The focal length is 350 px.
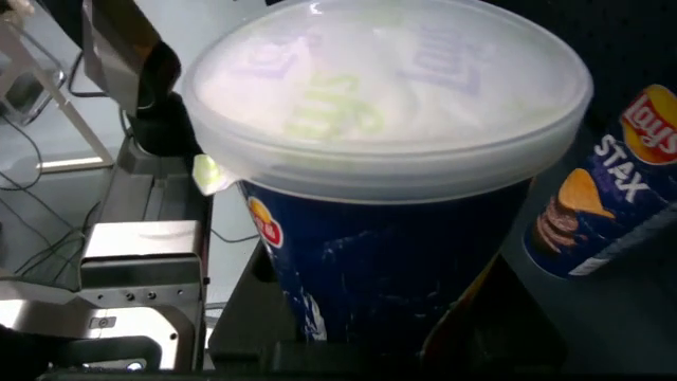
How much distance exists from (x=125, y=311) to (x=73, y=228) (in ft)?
3.521

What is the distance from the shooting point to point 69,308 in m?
0.374

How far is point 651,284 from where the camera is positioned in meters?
0.284

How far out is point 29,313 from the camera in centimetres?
34.2

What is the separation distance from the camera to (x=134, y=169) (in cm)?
49.2

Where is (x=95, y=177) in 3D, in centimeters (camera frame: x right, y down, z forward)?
(-95.0, -4.9, 134.3)

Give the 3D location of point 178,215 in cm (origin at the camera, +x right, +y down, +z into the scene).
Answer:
(-21.1, 3.4, 45.6)

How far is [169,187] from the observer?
0.481 metres

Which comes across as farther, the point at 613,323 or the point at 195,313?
the point at 195,313

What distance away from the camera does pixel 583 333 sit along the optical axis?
275 mm

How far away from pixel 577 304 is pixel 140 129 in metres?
0.537

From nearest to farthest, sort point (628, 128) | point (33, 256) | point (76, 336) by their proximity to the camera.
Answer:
1. point (628, 128)
2. point (76, 336)
3. point (33, 256)

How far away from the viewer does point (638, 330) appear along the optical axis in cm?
27.9

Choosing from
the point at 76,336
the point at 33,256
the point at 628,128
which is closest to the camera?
the point at 628,128

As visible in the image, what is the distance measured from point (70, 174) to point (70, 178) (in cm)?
2.2

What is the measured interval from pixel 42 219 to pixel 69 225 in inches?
4.59

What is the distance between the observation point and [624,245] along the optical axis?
25.2 cm

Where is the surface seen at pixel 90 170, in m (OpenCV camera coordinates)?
(-0.984, -0.075, 1.360)

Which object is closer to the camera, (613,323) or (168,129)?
(613,323)

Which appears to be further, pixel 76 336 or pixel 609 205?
pixel 76 336

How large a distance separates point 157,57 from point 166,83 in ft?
0.101

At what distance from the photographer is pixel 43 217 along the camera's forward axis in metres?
1.239

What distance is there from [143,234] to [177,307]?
0.103 metres
